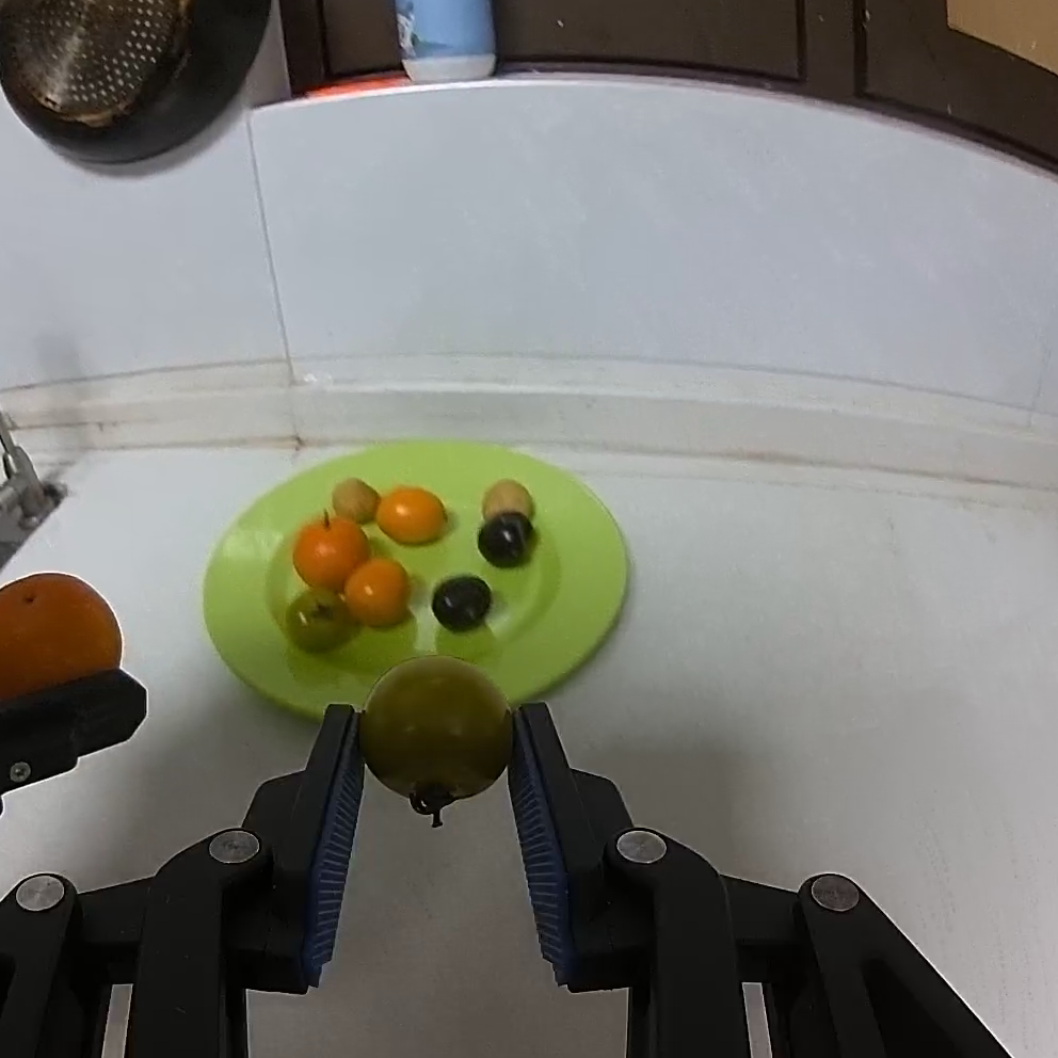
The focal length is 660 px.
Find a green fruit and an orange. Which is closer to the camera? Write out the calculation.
Green fruit: at (434, 724), depth ≈ 10.4 cm
Orange: at (43, 632), depth ≈ 12.9 cm
Comparison: 10.4 < 12.9
Closer: green fruit
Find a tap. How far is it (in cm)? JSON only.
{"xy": [19, 493], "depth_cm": 44.3}
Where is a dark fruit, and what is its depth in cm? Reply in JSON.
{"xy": [464, 599], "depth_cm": 30.0}
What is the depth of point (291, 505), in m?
0.387
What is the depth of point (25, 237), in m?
0.414
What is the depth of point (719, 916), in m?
0.061
